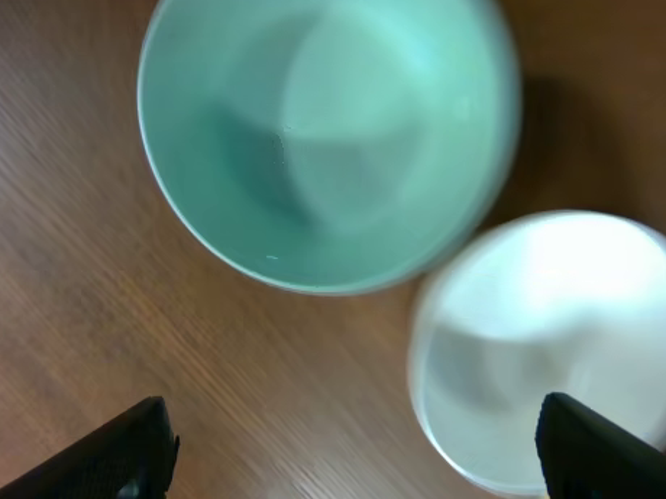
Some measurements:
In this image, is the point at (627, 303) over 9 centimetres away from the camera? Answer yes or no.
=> yes
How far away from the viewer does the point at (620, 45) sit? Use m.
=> Its depth is about 0.205 metres.
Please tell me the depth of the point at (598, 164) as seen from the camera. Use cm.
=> Looks like 21.5 centimetres.
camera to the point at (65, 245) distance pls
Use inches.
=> It's 8.0 inches away.
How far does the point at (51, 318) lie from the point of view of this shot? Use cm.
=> 20.8 centimetres.
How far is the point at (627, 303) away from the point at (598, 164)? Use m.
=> Estimated: 0.067 metres.
